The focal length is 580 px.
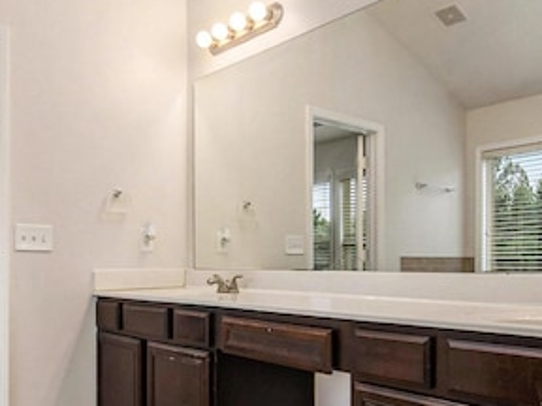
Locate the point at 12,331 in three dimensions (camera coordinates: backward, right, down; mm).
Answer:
(-2597, -1173, 593)

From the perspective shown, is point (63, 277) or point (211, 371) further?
point (63, 277)

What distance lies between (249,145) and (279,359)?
1401mm

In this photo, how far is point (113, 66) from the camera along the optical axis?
10.0 ft

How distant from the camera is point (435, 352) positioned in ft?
4.56

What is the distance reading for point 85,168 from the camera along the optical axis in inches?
114

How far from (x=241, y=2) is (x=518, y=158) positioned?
170cm

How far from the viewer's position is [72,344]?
110 inches

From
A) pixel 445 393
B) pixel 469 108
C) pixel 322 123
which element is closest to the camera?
pixel 445 393

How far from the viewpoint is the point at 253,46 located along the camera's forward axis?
9.62 feet

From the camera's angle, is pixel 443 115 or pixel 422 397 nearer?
pixel 422 397

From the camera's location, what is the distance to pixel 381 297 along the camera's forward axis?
2181mm

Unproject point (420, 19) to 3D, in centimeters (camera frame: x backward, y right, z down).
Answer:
(-220, 55, -67)

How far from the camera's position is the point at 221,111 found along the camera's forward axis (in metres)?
3.13

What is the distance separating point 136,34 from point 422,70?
1645mm

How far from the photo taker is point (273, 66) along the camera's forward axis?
2.82 meters

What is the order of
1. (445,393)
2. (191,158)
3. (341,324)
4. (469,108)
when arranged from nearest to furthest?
(445,393) < (341,324) < (469,108) < (191,158)

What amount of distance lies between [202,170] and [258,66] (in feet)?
2.15

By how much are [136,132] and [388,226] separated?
153cm

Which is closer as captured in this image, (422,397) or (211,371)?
(422,397)

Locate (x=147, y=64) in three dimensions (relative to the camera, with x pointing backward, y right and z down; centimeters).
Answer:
(-319, -65, -72)

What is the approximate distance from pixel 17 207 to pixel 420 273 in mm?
1810

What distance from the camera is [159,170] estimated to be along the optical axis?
125 inches
